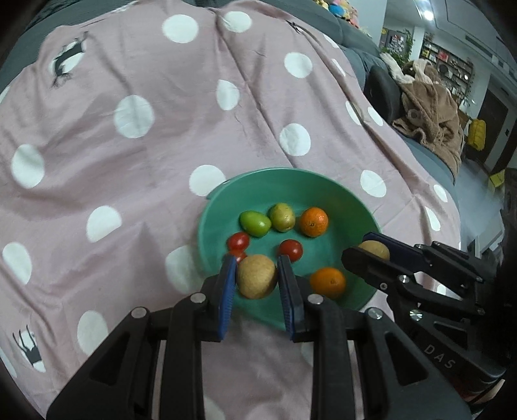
[request] In this photo, with respect to the tan round fruit at (256,280), does the green bowl at (349,193) appear left or right?
[reply] right
[request] hey, quick one: if someone slid the tan round fruit at (256,280) over to the green fruit at (255,223), would it be getting closer to the camera or farther from it?
[reply] farther
[request] To get to the tan round fruit at (256,280), what vertical direction in the photo does the green bowl at (349,193) need to move in?
[reply] down
[request] Which way across the photo must the green fruit at (255,223) be dragged so that it reaches the green bowl at (349,193)? Answer right or left.
[reply] right
[request] In camera-relative terms, what left/right, up/down and forward/back movement carries the yellowish fruit at (282,217) to the position of the green fruit at (255,223)?
[reply] 38 mm left; 8 mm down; 7 mm back
[request] is the green bowl at (349,193) closer to the camera than the tan round fruit at (256,280) or farther? one word please
[reply] farther
[request] Check this for me: is the yellowish fruit at (282,217) narrower than 70 mm? Answer yes or no.
[reply] yes
